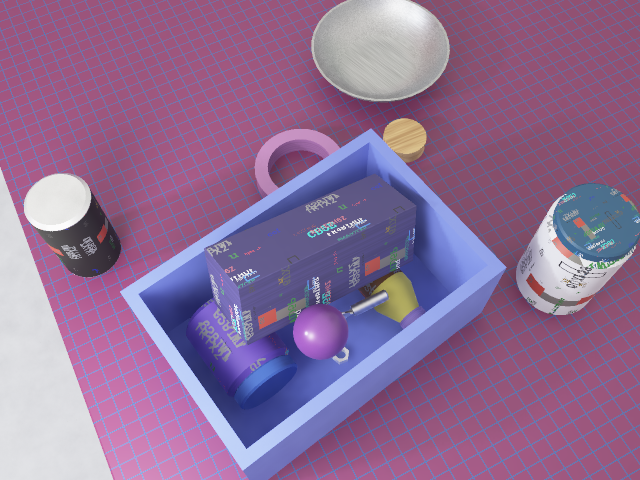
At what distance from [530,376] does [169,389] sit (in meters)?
0.38

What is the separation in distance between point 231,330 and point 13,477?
109.4cm

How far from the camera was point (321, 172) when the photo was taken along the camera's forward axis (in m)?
0.70

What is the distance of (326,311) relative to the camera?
2.091ft

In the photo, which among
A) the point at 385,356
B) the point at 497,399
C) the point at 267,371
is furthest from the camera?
the point at 497,399

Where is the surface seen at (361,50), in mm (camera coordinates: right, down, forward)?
(55, -250, 923)

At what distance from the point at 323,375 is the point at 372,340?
0.212ft

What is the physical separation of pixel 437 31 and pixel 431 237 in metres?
0.32

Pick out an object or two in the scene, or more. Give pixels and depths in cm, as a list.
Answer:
- can [73,224]: 68.1 cm
- ball [320,331]: 62.7 cm

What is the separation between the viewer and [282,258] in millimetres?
624

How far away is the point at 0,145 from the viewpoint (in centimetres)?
86.5

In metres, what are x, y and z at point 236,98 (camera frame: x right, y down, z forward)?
(-0.107, -0.181, 0.894)

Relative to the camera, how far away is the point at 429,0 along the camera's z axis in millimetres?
967

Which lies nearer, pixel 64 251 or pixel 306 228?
pixel 306 228

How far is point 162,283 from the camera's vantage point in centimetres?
66.1

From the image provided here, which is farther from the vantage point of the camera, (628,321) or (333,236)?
(628,321)

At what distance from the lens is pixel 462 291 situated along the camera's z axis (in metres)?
0.65

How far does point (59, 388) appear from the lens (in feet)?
5.22
